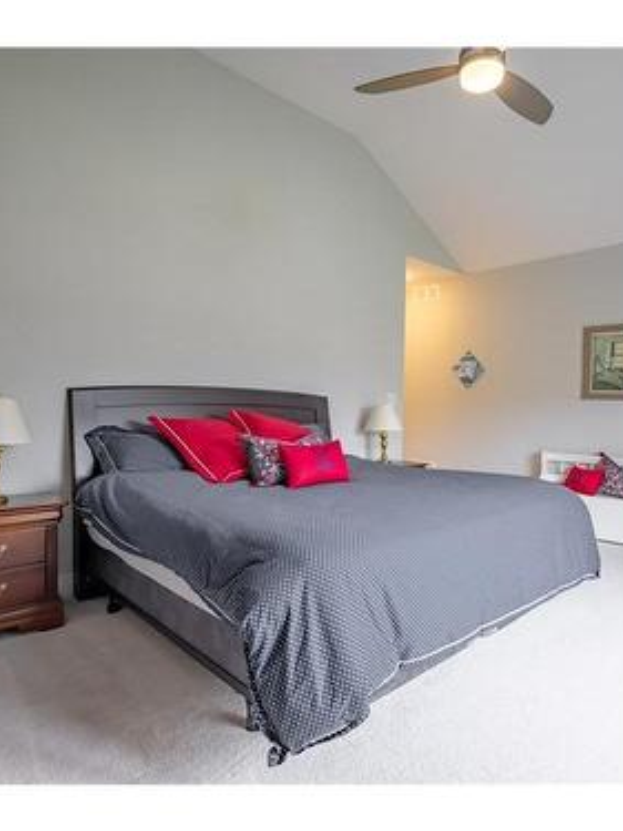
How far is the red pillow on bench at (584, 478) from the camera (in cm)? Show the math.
Edge pixels: (564, 480), (604, 480)
Real size ≈ 33.8 cm
Size in pixels = 604 − 564 = 40 px
Focal length ≈ 520 px
Distance from the camera = focal length × real size ÷ size in pixels = 520 × 33.8 ÷ 40 = 439.4 cm
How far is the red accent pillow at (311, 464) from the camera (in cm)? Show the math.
Edge pixels: (282, 464), (348, 464)
Real size ≈ 36.0 cm
Size in pixels = 348 − 282 = 66 px
Distance from the camera = focal length × real size ÷ size in pixels = 520 × 36.0 ÷ 66 = 283.6 cm
